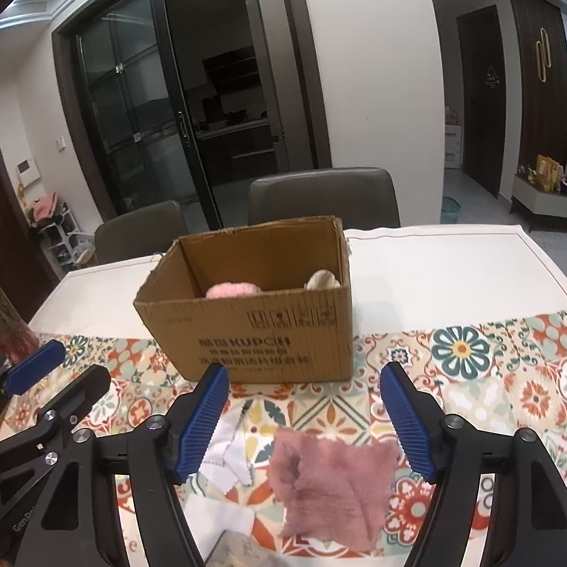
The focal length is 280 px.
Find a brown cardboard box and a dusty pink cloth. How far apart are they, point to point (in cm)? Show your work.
Brown cardboard box: at (255, 330), depth ≈ 26.6 cm
Dusty pink cloth: at (331, 487), depth ≈ 20.8 cm
Gap in the image plane ≈ 16.0 cm
Depth gap = 26.6 − 20.8 = 5.8 cm
Straight-line distance = √(gap in the image plane² + depth gap²) = √(16.0² + 5.8²) = 17.0 cm
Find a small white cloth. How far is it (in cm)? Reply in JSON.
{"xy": [228, 460], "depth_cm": 26.6}
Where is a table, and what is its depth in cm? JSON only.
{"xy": [457, 272], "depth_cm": 44.7}
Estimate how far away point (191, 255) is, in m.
0.382
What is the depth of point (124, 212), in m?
1.595
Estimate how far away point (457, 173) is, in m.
2.820
